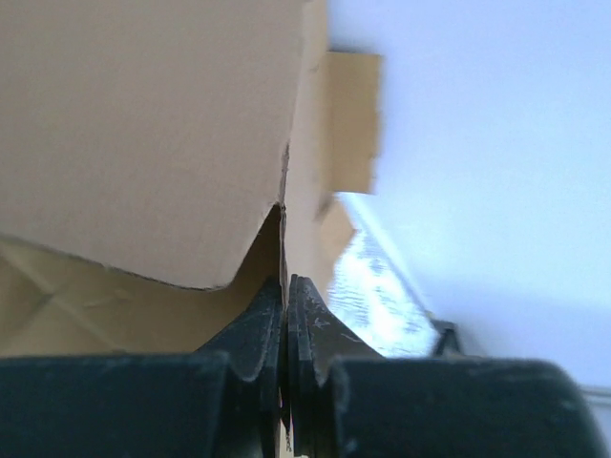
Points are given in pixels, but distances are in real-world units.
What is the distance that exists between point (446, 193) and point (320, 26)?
261 mm

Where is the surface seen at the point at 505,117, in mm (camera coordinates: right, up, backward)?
(203, 113, -420)

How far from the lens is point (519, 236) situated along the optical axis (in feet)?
1.799

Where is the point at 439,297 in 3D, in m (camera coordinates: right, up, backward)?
(0.244, -0.124, -0.748)

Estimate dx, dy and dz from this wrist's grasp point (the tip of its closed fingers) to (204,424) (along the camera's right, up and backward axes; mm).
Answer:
(-3, 5, 117)

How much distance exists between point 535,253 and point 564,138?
7.98 inches

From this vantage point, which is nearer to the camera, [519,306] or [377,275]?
[377,275]

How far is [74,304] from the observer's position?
0.279 m

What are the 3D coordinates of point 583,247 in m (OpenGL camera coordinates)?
(0.355, -0.024, -0.525)

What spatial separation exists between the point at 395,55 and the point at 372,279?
0.318 meters

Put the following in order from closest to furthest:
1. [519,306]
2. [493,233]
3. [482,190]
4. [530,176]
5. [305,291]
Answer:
[305,291] < [530,176] < [482,190] < [493,233] < [519,306]

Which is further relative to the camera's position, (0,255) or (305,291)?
(0,255)

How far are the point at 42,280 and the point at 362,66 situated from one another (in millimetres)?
348

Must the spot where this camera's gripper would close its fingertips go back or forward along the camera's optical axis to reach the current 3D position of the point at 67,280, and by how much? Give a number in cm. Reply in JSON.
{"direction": "forward", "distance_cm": 12.8}

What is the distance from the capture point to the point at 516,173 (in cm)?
47.0

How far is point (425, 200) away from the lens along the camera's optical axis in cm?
55.9

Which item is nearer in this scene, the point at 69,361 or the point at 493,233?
the point at 69,361

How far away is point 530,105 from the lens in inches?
15.75

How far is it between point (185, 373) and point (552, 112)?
45.9 centimetres

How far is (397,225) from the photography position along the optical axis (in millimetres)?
623

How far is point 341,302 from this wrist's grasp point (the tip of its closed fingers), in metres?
0.400

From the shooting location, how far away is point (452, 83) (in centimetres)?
41.1

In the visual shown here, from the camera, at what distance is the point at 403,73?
1.379ft

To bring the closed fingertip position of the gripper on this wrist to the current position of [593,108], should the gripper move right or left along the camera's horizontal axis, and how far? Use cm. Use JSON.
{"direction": "right", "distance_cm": 27.1}

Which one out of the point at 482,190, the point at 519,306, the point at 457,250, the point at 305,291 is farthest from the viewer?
the point at 519,306

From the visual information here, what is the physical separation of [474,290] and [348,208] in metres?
0.285

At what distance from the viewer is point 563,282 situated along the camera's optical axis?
0.593 meters
